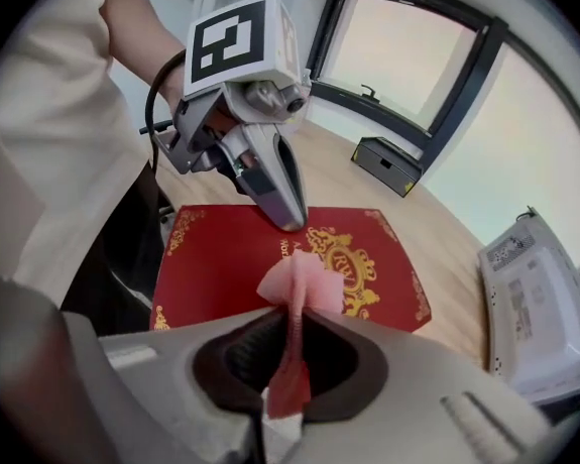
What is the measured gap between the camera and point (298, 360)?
8.9 cm

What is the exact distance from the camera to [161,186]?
229 millimetres

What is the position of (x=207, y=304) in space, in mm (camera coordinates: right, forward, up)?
(-63, 101, -54)

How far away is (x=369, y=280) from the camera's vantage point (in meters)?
0.141

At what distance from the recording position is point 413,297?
13.4 centimetres

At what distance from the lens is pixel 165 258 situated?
112mm

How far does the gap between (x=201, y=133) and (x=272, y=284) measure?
12.9 centimetres

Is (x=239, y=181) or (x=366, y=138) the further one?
(x=366, y=138)

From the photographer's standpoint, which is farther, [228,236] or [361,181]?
[361,181]

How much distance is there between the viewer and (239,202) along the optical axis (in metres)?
0.240

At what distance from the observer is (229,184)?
26.1 cm

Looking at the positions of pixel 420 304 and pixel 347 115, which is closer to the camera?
pixel 420 304

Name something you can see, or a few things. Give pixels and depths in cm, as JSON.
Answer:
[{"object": "pink cloth", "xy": [300, 281], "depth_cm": 11.0}]

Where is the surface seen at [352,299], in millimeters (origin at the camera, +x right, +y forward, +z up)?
(58, 127, -62)

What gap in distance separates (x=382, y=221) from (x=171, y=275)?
0.255m

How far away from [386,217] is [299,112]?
1.789ft

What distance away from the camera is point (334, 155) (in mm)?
430
